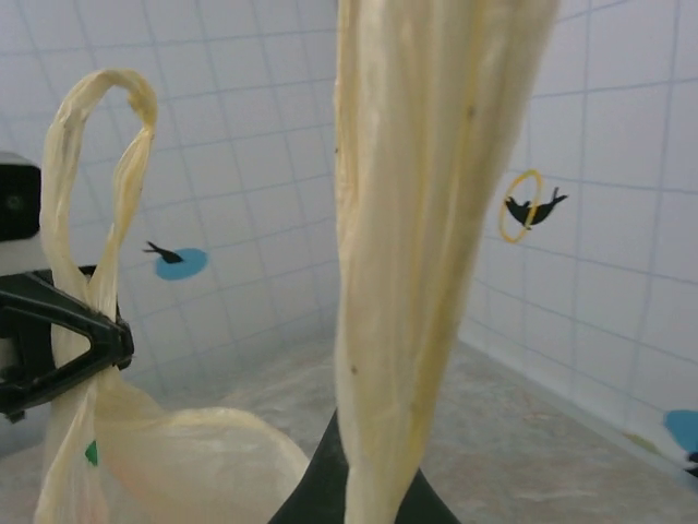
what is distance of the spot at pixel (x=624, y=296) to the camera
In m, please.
Around 0.458 m.
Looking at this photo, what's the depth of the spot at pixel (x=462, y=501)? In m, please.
Around 0.428 m.
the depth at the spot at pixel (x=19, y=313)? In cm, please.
Around 20.0 cm.
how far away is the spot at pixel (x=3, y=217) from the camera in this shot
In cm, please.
Around 21.2 cm.
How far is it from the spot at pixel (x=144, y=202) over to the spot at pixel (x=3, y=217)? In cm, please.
Around 47.8 cm.
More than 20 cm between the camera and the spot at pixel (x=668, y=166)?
Yes.
